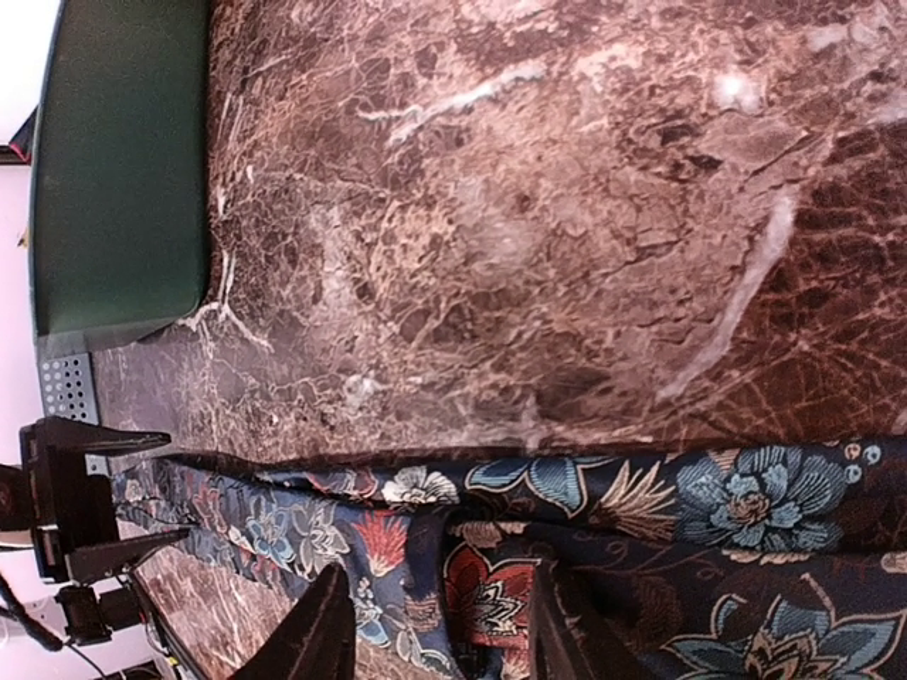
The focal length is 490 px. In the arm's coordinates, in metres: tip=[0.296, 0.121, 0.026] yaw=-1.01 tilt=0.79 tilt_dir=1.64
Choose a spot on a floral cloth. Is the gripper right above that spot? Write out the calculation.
Floral cloth: pixel (751, 563)
Spot straight below the gripper: (468, 570)
Offset right in the picture ≈ 0.058 m
Offset up in the picture ≈ 0.017 m
Picture right, in the arm's axes = (cos(yaw), sin(yaw)) = (cos(-1.01), sin(-1.01)) = (0.532, -0.847)
Picture up, in the arm's axes = (-sin(yaw), cos(yaw)) = (0.847, 0.532)
Move = offset right × picture right + offset up × picture up = 0.058 × (0.532, -0.847) + 0.017 × (0.847, 0.532) = (0.045, -0.040) m
New position = tip + move = (0.296, 0.121) + (0.045, -0.040) = (0.341, 0.081) m
Distance to move = √(0.045² + (-0.040)²) = 0.060 m
Lined up (within 0.02 m)? 0.060 ≥ 0.02, so no
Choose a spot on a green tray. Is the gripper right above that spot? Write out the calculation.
Green tray: pixel (118, 240)
Spot straight below the gripper: (468, 570)
Offset right in the picture ≈ -0.154 m
Offset up in the picture ≈ 0.086 m
Picture right, in the arm's axes = (cos(yaw), sin(yaw)) = (cos(-1.01), sin(-1.01)) = (0.532, -0.847)
Picture up, in the arm's axes = (-sin(yaw), cos(yaw)) = (0.847, 0.532)
Move = offset right × picture right + offset up × picture up = -0.154 × (0.532, -0.847) + 0.086 × (0.847, 0.532) = (-0.009, 0.176) m
New position = tip + move = (0.296, 0.121) + (-0.009, 0.176) = (0.287, 0.297) m
Distance to move = √((-0.009)² + 0.176²) = 0.176 m
Lined up (within 0.02 m)? 0.176 ≥ 0.02, so no
